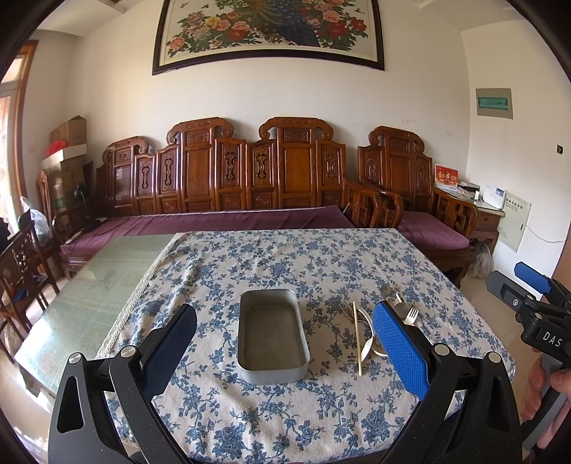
From the lens, the spot at pixel (401,400) is about 0.27 m away.
Taking depth into account, the spot at pixel (226,137) and the spot at pixel (401,400) are 1.63 m apart.
Relative to the camera, the spot at pixel (335,101) sits at a depth of 1.33 m.
The image puts the spot at pixel (205,116) at a depth of 1.33 m.
The spot at pixel (226,137) is at a depth of 1.38 m.
distance from the spot at pixel (293,130) to the spot at pixel (205,116) is roughly 0.66 m
